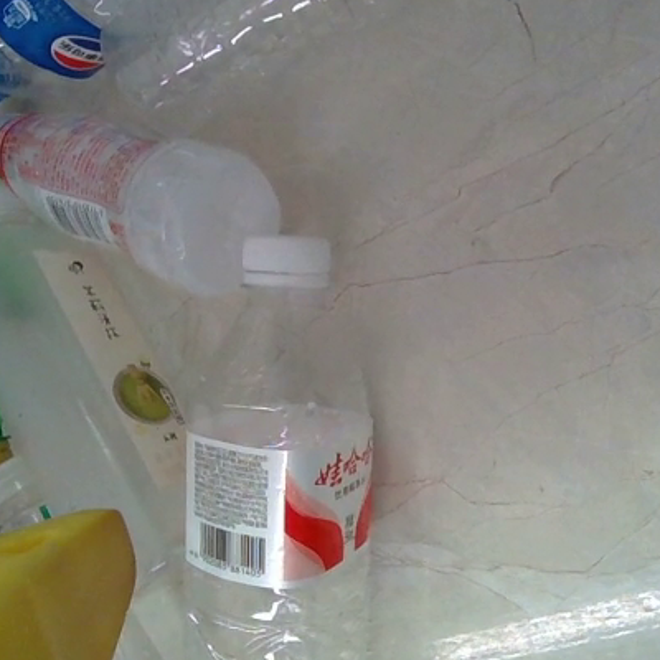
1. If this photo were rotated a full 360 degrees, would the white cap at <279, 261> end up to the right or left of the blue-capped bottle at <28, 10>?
Right.
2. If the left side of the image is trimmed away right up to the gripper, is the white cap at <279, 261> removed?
Yes.
